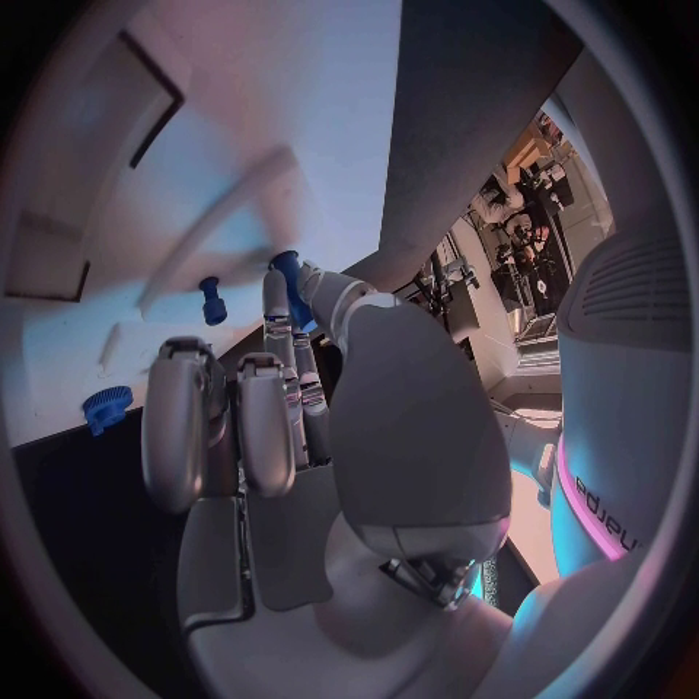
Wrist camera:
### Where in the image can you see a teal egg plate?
Not in this picture.

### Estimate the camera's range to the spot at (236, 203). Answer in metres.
0.066

